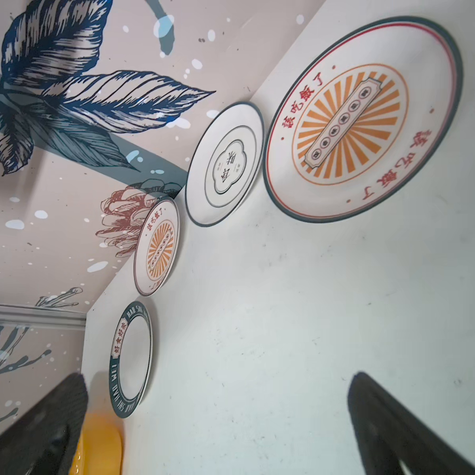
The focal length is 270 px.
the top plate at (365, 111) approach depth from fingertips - 19.9 cm
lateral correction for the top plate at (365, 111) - right
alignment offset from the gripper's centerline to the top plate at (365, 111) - right: 13.7 cm; up: 7.2 cm
